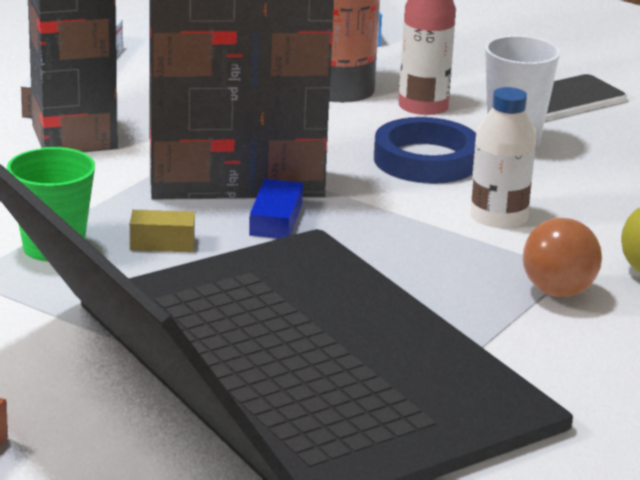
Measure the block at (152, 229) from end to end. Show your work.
Actual span ≈ 5.6 cm
Opposite edges: (129, 229), (194, 231)
Apparent span = sqrt((194 - 129)^2 + (231 - 229)^2) = 65 px
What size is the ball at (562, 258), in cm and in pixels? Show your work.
Actual span ≈ 6.6 cm
Opposite edges: (562, 217), (562, 296)
Apparent span = 296 - 217 = 79 px
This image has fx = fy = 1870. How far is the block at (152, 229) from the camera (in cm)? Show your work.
Distance from the camera = focal length * actual span / apparent span = 1870 * 5.6 / 65 = 161.1 cm
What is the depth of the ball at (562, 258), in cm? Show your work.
Distance from the camera = focal length * actual span / apparent span = 1870 * 6.6 / 79 = 156.2 cm
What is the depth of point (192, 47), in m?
1.64
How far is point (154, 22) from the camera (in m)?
1.63
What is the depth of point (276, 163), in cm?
170.3
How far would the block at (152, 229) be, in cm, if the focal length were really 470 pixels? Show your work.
Distance from the camera = focal length * actual span / apparent span = 470 * 5.6 / 65 = 40.5 cm
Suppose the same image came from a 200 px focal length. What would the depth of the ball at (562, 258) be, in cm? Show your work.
Distance from the camera = focal length * actual span / apparent span = 200 * 6.6 / 79 = 16.7 cm
